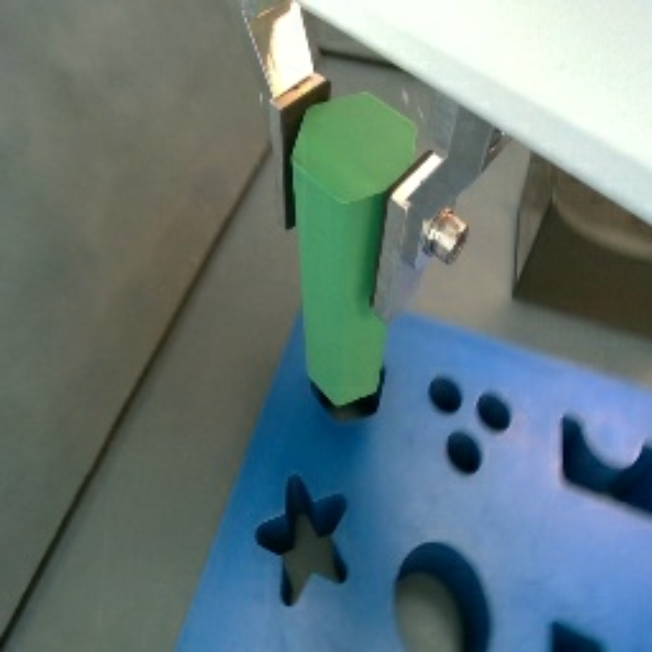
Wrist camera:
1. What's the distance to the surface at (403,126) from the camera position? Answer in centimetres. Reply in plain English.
In this image, the depth of the surface at (403,126) is roughly 13.0 cm.
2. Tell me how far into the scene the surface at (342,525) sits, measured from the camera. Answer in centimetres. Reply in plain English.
Measured from the camera, the surface at (342,525) is 19.4 cm away.
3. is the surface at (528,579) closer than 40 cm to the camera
yes
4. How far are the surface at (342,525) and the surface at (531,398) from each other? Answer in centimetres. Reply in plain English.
Taking depth into account, the surface at (342,525) and the surface at (531,398) are 11.8 cm apart.
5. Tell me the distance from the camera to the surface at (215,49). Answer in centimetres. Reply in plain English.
The depth of the surface at (215,49) is 37.4 cm.
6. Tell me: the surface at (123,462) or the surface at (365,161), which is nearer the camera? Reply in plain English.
Measured from the camera, the closer of the surface at (123,462) and the surface at (365,161) is the surface at (365,161).
